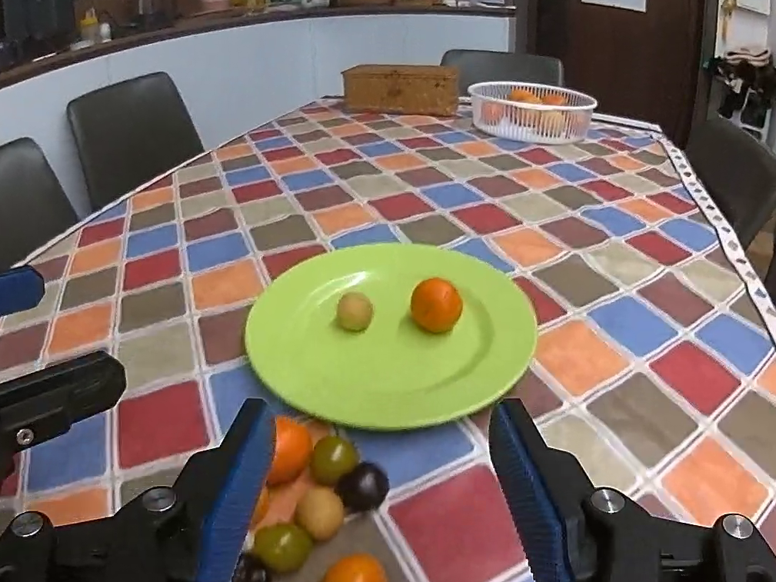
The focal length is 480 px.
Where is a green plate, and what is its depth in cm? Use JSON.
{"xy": [390, 376], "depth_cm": 32.4}
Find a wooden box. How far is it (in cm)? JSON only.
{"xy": [373, 88], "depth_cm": 98.7}
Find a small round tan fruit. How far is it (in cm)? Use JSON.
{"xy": [356, 310], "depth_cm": 35.6}
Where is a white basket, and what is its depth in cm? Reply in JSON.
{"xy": [510, 119], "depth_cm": 83.1}
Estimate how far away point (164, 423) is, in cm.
29.0
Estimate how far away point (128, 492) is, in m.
0.24
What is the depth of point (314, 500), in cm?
22.2
